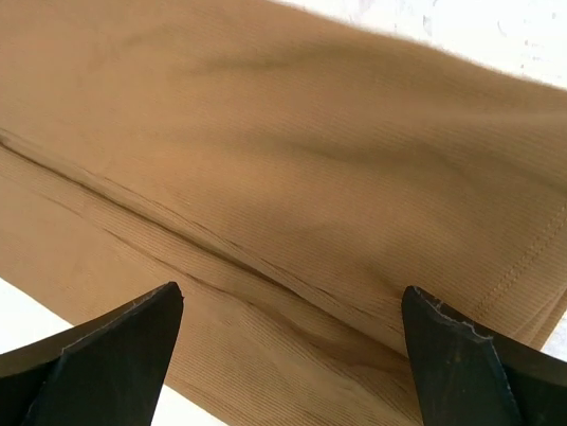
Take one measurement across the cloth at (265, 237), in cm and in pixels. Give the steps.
Real size ≈ 18.9 cm
Endpoints: (210, 412), (333, 22)
Size in the image = √((333 - 210)² + (412 - 22)²) = 409 px
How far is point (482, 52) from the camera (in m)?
0.134
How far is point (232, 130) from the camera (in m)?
0.173
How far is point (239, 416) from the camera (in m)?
0.212
